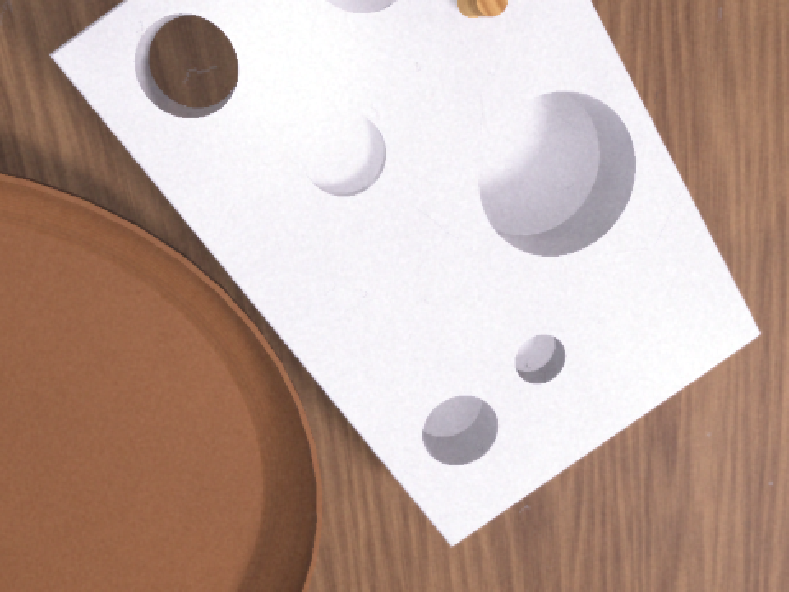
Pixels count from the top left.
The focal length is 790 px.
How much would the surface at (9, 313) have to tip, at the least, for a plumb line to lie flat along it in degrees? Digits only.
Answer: 90
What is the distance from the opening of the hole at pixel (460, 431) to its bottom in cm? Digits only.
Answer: 1.5
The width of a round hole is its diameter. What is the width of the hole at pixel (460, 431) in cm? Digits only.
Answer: 2.0
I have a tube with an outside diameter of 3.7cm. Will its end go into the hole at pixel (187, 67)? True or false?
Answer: false
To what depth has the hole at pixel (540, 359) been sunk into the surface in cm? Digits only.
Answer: 0.8
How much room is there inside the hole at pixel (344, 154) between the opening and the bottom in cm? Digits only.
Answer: 0.4
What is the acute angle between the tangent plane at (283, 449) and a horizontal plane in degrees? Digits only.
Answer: 28
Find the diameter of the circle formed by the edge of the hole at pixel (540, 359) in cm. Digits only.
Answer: 1.3
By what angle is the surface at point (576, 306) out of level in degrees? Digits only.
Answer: 0
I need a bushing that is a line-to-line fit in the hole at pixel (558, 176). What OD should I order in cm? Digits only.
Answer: 3.9
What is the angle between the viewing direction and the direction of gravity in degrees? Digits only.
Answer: 21
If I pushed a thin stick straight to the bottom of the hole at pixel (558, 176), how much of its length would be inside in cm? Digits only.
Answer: 2.1
